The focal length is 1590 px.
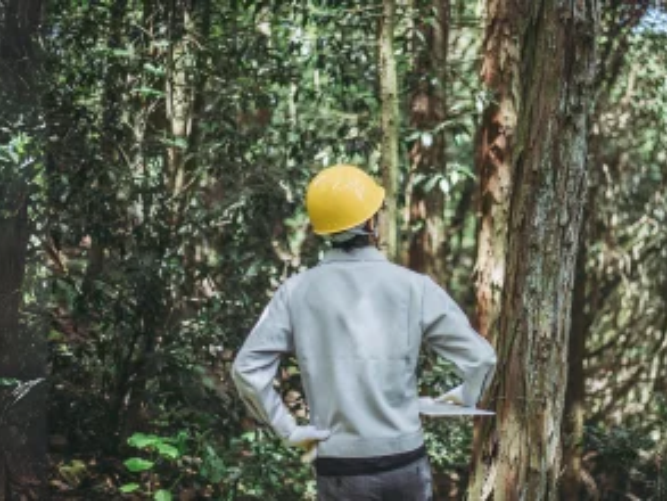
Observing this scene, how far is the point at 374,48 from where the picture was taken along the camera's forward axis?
7678 millimetres

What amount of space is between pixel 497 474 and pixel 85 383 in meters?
3.07

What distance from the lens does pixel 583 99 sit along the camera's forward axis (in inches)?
198

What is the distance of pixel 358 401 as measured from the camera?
3859 mm

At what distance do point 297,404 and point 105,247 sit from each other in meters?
1.27

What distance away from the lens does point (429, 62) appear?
792 centimetres

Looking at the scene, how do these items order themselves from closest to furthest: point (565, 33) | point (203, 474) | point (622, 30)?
point (565, 33)
point (203, 474)
point (622, 30)

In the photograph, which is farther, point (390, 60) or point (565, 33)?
point (390, 60)

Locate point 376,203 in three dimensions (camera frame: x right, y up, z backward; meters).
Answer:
(0.11, 0.11, -3.89)

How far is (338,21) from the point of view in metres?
7.65

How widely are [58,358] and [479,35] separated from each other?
2.95m

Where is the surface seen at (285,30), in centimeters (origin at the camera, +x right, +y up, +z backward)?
(-23, 107, -775)

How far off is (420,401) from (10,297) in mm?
3567

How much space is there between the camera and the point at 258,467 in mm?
7178

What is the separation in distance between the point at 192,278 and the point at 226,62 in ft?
3.45

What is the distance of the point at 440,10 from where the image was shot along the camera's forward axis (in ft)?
26.4

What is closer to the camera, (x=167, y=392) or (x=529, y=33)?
(x=529, y=33)

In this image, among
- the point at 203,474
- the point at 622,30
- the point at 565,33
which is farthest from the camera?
the point at 622,30

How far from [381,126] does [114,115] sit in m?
1.26

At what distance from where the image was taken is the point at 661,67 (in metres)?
8.46

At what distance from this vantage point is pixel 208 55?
7.63 meters

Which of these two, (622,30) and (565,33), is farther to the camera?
(622,30)

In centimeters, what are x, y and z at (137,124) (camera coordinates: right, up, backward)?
(-93, 60, -766)
